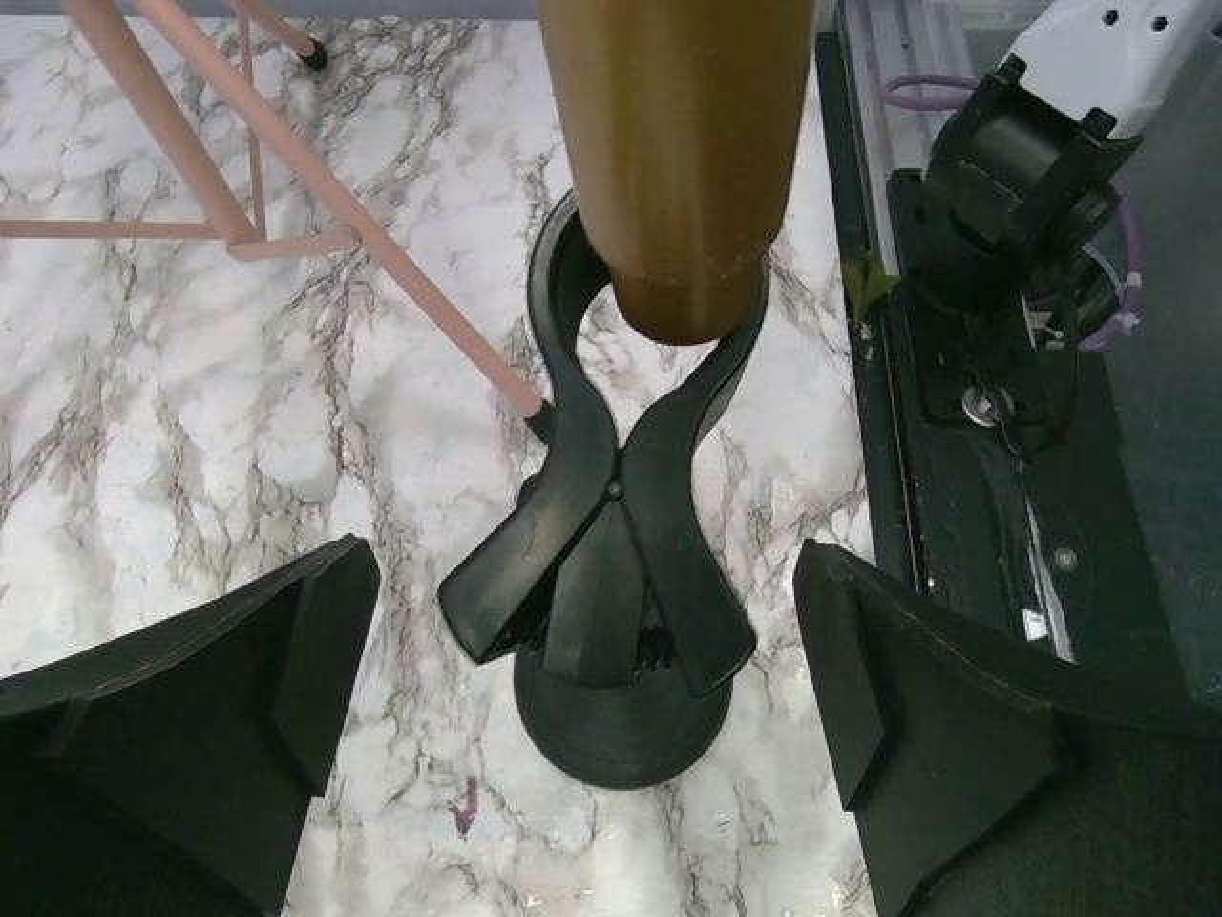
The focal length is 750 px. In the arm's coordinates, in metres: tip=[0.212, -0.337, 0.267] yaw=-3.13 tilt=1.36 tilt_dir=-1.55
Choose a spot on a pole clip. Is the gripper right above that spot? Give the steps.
Pole clip: at (621, 478)
Where the gripper would land: (583, 562)
Error right in the picture ~ 0.009 m
Error up in the picture ~ 0.005 m
Picture right, in the arm's axes = (cos(yaw), sin(yaw)) = (cos(-3.13), sin(-3.13)) = (-1.000, -0.012)
Picture up, in the arm's axes = (-sin(yaw), cos(yaw)) = (0.012, -1.000)
Move = error right * picture right + error up * picture up = 0.009 * (-1.000, -0.012) + 0.005 * (0.012, -1.000) = (-0.009, -0.005) m
Target = tip + move = (0.212, -0.337) + (-0.009, -0.005) = (0.203, -0.342) m
Length of the move = sqrt((-0.009)**2 + (-0.005)**2) = 0.010 m
Lined up (within 0.02 m)? 0.010 < 0.02, so yes
